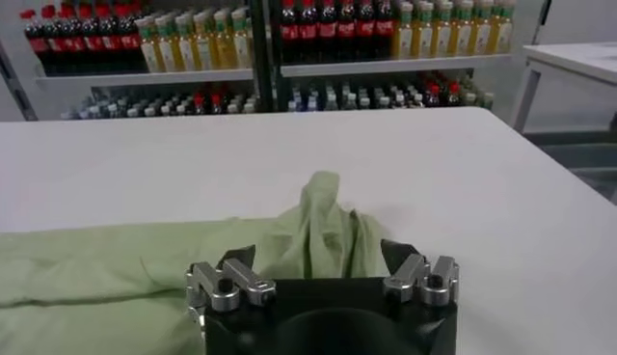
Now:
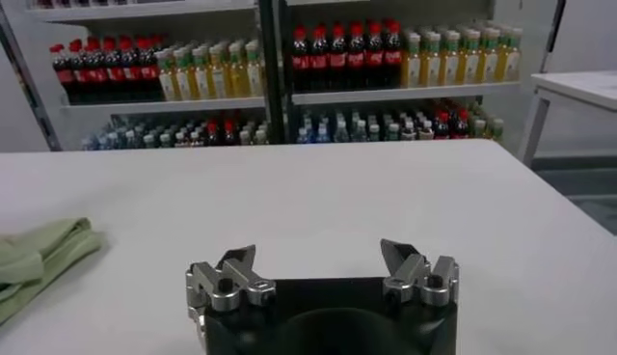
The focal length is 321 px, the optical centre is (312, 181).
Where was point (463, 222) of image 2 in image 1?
[455, 187]
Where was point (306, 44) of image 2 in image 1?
[294, 13]
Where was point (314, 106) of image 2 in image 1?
[304, 79]
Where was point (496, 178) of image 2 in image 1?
[487, 146]
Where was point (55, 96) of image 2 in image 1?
[29, 67]
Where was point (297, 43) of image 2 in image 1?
[285, 12]
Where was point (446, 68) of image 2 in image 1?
[438, 40]
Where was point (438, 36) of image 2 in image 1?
[430, 5]
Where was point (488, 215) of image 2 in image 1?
[480, 181]
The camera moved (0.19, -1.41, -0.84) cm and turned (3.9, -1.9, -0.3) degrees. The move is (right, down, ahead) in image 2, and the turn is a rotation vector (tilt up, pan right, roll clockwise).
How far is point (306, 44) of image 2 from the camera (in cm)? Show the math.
In image 1: (294, 13)
Lens distortion: small
Without the rotation = (294, 13) rotated by (-3.9, 1.9, 0.3) degrees = (306, 40)
Parallax in y = 40 − 44 = -4 px, too small to triangulate
Depth by eye ≈ 121.3 cm
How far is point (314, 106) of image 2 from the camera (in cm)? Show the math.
In image 1: (304, 79)
Lens distortion: small
Without the rotation = (304, 79) rotated by (-3.9, 1.9, 0.3) degrees = (315, 103)
Parallax in y = 103 − 106 = -3 px, too small to triangulate
Depth by eye ≈ 150.5 cm
